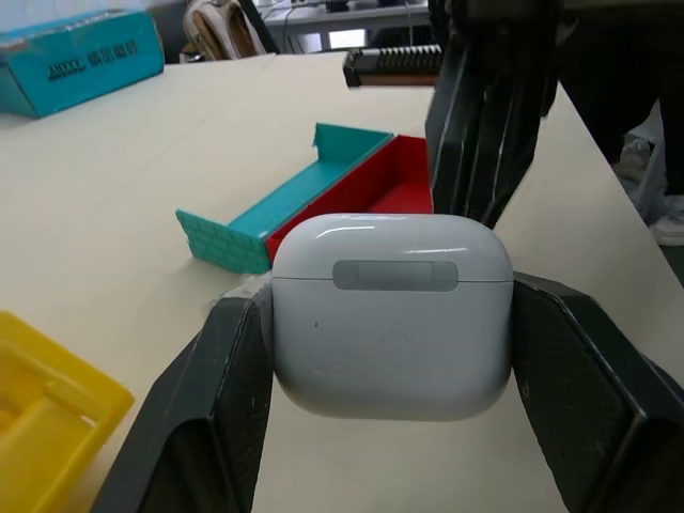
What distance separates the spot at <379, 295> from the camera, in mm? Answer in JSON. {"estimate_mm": 86}
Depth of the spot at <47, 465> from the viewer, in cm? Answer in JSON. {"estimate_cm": 14.0}
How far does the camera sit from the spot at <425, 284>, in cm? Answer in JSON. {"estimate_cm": 8.5}
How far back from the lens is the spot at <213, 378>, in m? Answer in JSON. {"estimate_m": 0.062}
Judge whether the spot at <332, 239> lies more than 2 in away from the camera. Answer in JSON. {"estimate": true}
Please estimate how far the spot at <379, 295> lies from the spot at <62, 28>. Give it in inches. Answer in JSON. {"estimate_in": 30.5}
